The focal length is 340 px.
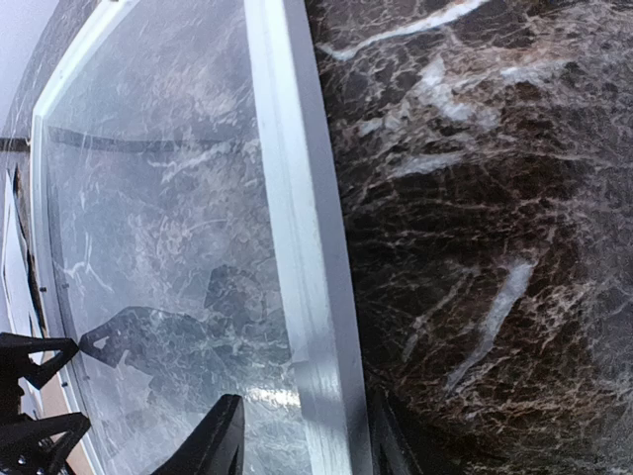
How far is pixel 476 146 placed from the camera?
77mm

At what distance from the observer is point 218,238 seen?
0.129 meters

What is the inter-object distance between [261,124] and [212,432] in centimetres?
9.5

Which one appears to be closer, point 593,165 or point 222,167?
point 593,165

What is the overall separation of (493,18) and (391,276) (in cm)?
7.9

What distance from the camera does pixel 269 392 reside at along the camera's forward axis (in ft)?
0.395

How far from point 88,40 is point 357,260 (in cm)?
26.0

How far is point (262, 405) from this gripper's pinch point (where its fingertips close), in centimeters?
3.8

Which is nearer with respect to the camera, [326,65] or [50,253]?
[326,65]

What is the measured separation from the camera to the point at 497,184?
7.5 cm

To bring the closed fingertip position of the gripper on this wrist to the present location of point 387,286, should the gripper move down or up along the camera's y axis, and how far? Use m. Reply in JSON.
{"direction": "up", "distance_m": 0.038}

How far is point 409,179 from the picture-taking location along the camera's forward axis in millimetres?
88

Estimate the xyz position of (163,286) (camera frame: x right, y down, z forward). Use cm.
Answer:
(-6.9, 2.3, 15.3)

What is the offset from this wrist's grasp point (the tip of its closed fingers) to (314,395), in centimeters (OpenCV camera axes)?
(0.2, -0.2, 0.6)

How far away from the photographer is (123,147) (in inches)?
6.67

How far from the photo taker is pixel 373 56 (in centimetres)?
9.0

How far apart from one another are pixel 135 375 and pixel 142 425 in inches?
1.65

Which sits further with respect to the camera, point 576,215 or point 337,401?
point 337,401

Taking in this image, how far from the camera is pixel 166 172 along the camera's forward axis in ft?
0.477

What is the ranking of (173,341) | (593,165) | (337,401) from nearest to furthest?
(593,165), (337,401), (173,341)

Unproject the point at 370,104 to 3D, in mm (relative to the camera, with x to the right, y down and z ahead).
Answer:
(18, -39, 92)

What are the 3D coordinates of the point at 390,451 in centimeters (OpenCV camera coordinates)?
(2.2, 5.7, 7.6)

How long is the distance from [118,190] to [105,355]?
0.413 feet

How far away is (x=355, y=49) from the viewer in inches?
3.64

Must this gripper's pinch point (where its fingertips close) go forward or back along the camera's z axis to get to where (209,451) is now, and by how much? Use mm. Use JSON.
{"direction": "back", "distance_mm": 31}

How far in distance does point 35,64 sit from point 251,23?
1.577ft

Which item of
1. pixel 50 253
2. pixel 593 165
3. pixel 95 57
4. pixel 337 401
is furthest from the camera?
pixel 50 253
